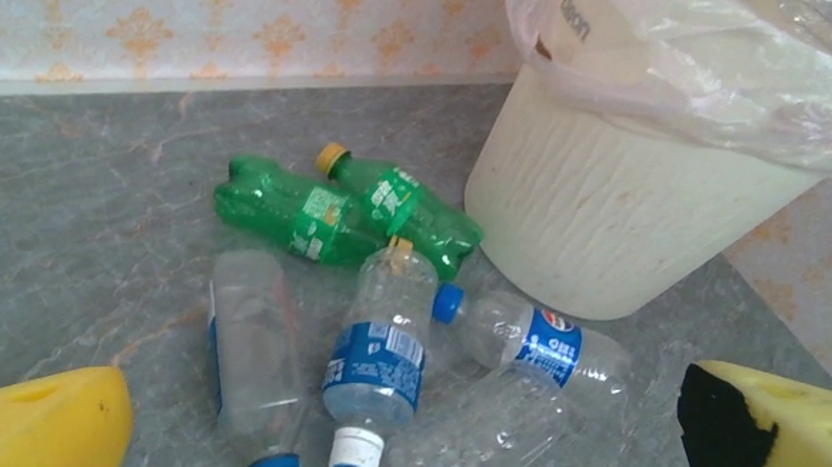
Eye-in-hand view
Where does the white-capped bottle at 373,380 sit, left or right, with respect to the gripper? Left
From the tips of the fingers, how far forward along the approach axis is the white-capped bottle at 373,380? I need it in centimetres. 19.3 centimetres
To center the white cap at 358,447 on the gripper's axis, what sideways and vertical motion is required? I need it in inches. 1.0 inches left / 8.5 inches down
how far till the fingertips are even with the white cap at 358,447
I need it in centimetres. 16.4 centimetres
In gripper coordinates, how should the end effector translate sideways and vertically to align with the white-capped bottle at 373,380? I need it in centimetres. 1.6 centimetres left / 19.0 centimetres down
